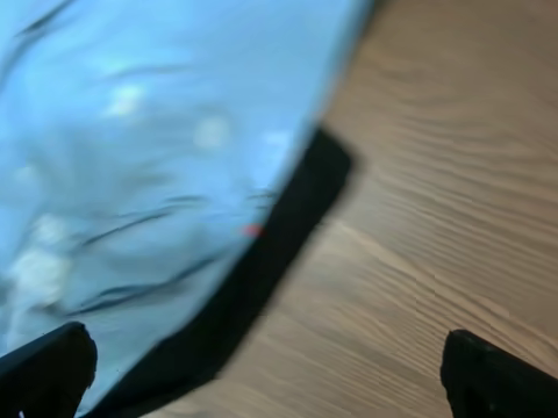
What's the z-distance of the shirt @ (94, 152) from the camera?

23.2 cm

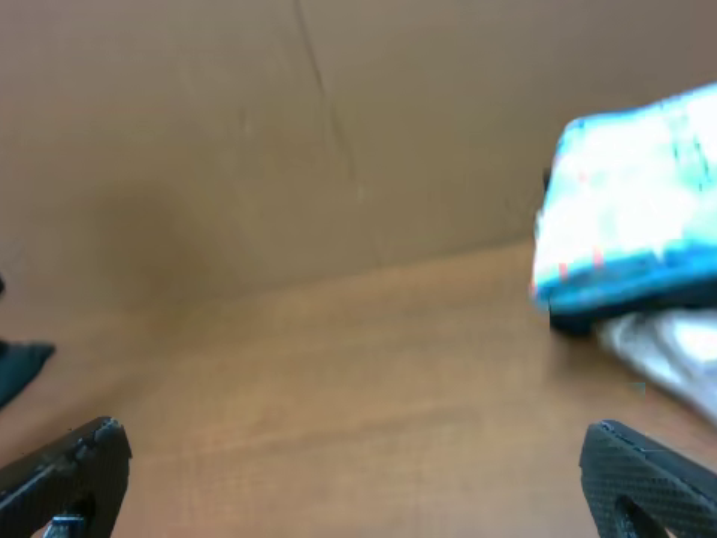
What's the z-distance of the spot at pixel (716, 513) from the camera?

6.2 cm

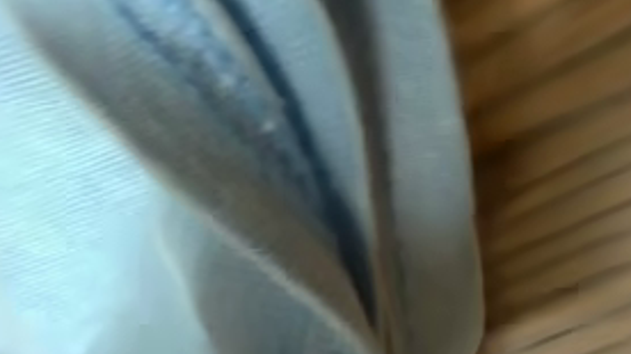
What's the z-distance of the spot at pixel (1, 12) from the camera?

13.3 cm

